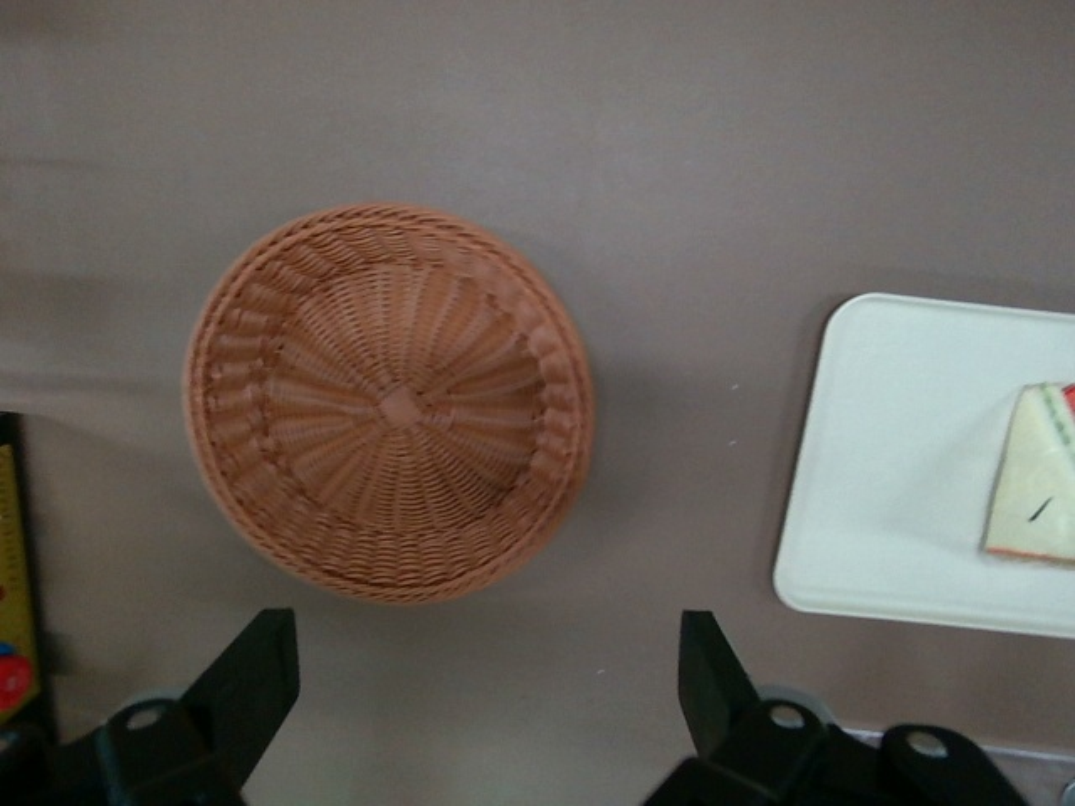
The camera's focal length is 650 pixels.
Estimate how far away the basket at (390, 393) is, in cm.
46.4
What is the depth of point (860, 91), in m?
0.459
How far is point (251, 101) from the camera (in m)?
0.468
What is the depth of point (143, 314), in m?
0.506
